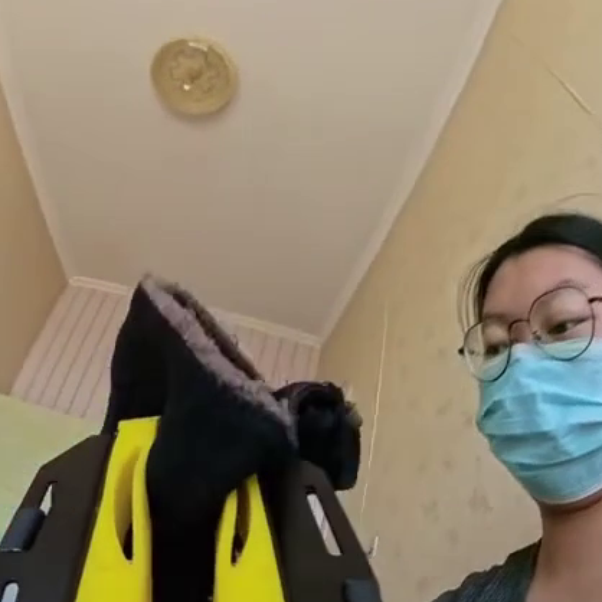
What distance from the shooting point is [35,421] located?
210.9 centimetres

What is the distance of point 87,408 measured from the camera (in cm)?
249.8

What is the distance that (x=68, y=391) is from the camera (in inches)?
99.48

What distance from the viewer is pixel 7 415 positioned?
2064 mm

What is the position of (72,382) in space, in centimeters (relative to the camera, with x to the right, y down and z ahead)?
(-161.5, 52.0, 257.4)

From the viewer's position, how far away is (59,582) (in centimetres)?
5.2

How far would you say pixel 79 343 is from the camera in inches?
108.76

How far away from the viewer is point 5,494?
5.639ft

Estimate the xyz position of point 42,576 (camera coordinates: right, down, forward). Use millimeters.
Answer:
(-46, 49, 52)

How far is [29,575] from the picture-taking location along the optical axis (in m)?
0.051

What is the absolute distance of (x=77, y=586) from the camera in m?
0.053
